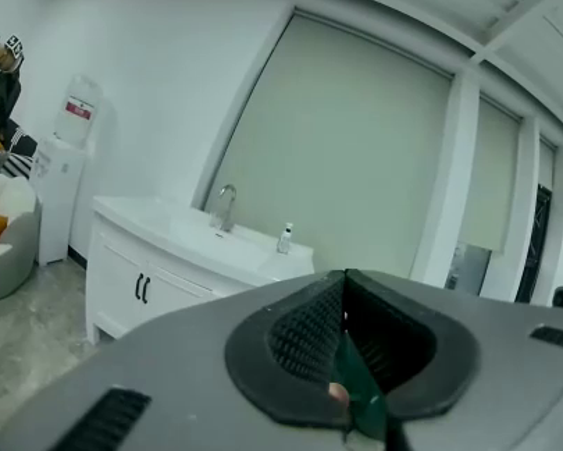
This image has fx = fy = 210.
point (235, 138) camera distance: 1412 millimeters
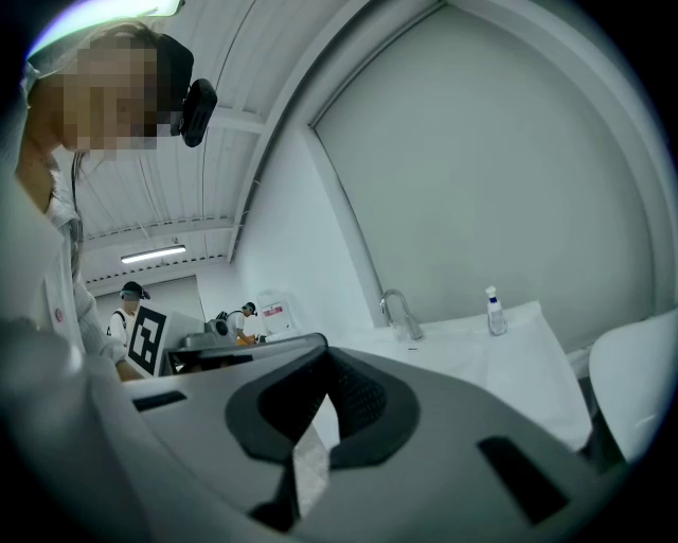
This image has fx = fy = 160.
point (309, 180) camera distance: 1104 millimeters
